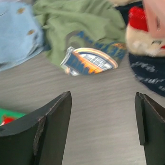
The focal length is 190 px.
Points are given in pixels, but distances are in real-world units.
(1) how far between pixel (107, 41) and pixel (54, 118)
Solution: 37.6 cm
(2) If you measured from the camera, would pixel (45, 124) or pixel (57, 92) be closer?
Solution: pixel (45, 124)
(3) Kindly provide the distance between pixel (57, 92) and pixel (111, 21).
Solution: 24.6 cm
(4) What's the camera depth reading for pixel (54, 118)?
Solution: 10.6 cm
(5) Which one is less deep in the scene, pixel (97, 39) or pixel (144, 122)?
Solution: pixel (144, 122)
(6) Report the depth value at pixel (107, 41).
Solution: 45.4 cm
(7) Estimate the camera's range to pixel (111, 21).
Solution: 45.8 cm
